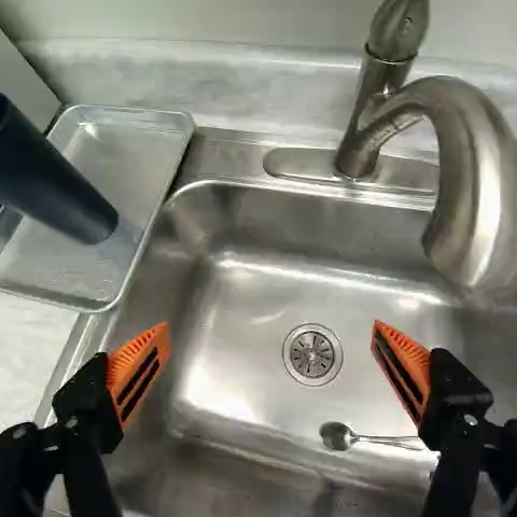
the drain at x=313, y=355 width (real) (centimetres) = 11.4
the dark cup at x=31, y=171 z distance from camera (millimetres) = 242
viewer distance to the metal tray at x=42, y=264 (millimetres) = 352
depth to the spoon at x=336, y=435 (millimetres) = 443
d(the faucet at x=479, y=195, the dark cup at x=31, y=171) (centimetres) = 35.6
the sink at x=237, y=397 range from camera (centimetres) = 47.6
